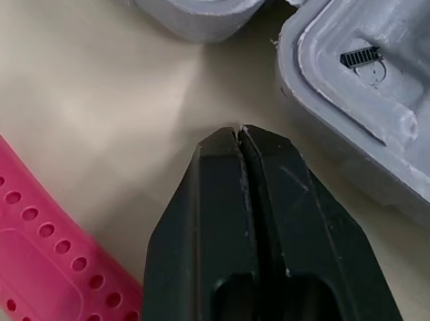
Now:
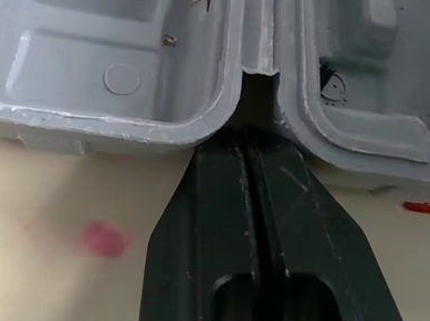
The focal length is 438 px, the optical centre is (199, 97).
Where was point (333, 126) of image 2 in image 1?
moved
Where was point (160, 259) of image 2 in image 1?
on the gripper
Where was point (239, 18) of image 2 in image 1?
moved
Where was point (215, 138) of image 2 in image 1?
on the gripper
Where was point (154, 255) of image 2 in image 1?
on the gripper
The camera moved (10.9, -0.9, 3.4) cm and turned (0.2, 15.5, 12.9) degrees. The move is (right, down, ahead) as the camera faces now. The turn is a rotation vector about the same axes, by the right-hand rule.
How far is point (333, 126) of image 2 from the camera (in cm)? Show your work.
Match in image 1: it moved, so can't triangulate
Estimated depth ≈ 8.0 cm
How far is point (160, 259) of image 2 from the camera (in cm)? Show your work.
Match in image 1: it moves with the camera, so can't triangulate
Estimated depth ≈ 6.1 cm
